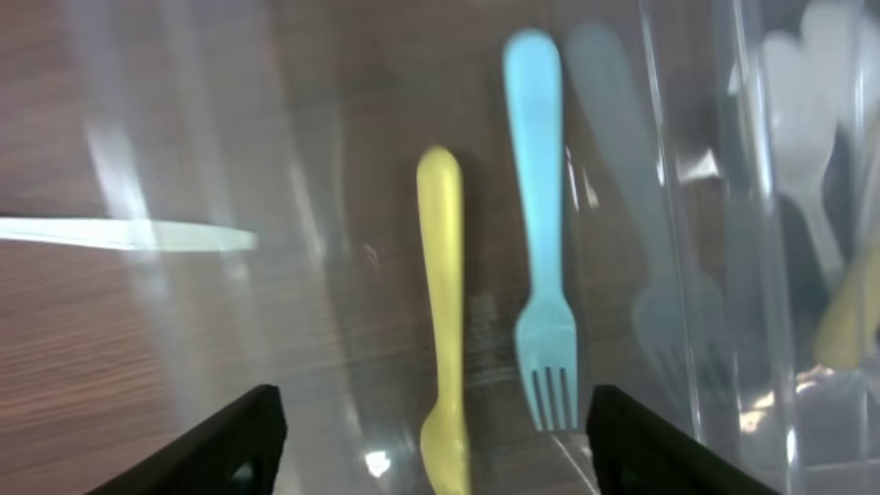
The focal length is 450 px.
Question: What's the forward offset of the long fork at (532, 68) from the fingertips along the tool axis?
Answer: 12.4 cm

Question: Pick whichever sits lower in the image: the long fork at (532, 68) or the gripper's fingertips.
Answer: the gripper's fingertips

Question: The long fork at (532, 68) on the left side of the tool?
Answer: no

